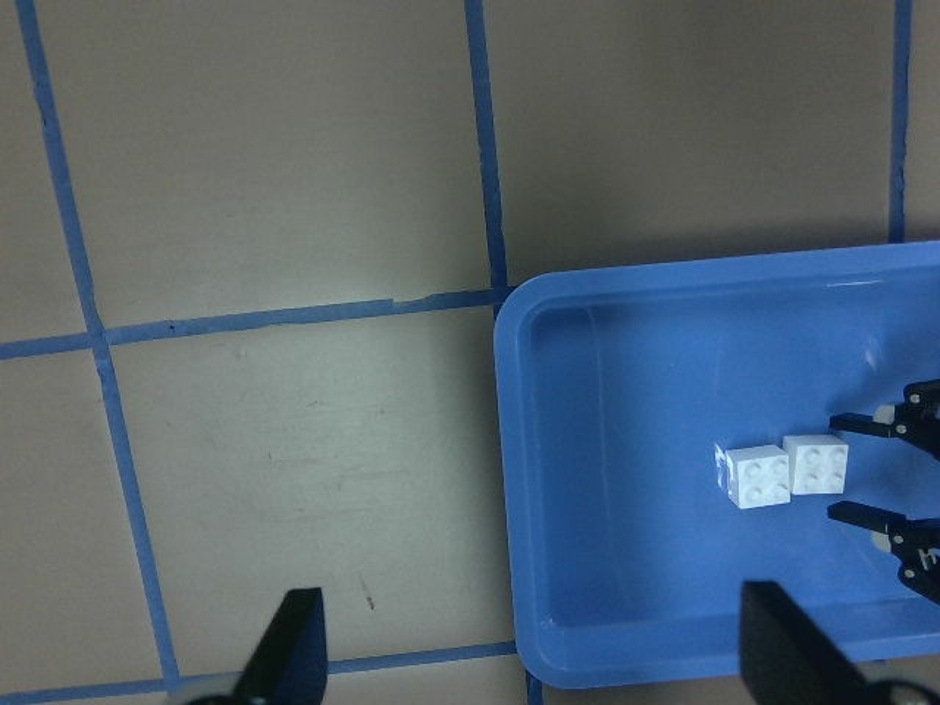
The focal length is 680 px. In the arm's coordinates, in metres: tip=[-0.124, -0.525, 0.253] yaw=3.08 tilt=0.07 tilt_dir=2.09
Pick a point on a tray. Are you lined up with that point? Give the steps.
Tray: at (635, 367)
Going straight down, the gripper lands at: (480, 375)
Gap right in the image ≈ 0.095 m
Gap up in the image ≈ 0.003 m
Image right, in the arm's axes = (cos(yaw), sin(yaw)) = (cos(3.08), sin(3.08)) = (-0.998, 0.062)
Image up, in the arm's axes = (-sin(yaw), cos(yaw)) = (-0.062, -0.998)
Move = gap right × image right + gap up × image up = 0.095 × (-0.998, 0.062) + 0.003 × (-0.062, -0.998) = (-0.095, 0.003) m
Goal = tip + move = (-0.124, -0.525) + (-0.095, 0.003) = (-0.219, -0.522) m
Length of the move = √((-0.095)² + 0.003²) = 0.095 m
Lined up (within 0.02 m)? 0.095 ≥ 0.02, so no
